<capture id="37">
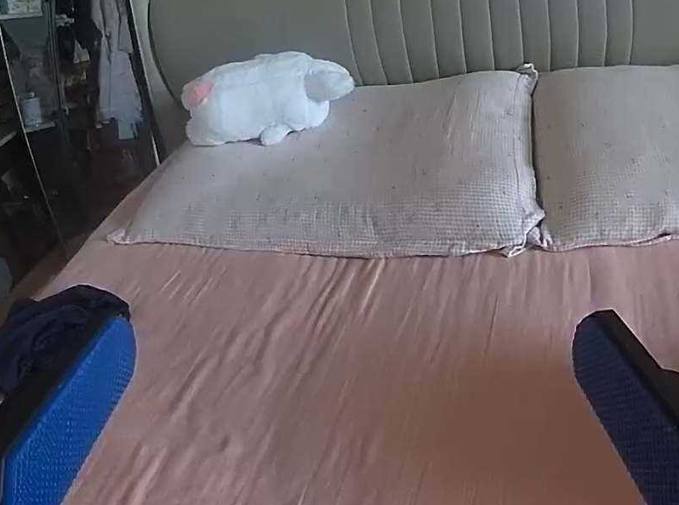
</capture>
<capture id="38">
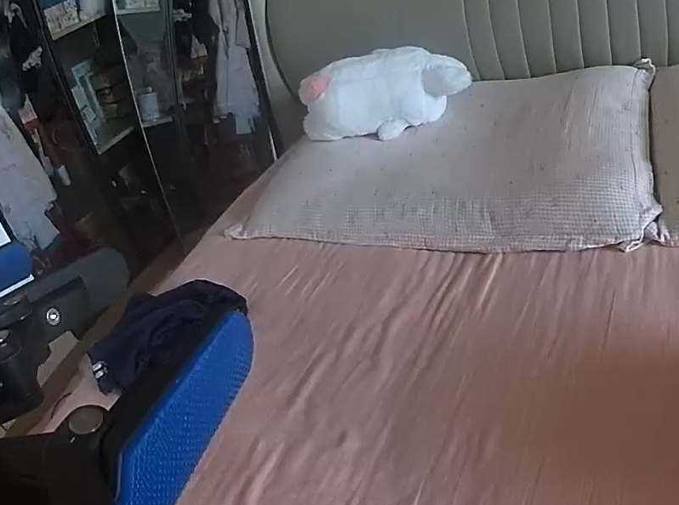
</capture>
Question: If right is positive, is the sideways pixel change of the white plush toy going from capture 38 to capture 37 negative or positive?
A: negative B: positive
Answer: A

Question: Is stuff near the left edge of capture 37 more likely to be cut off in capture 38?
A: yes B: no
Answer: B

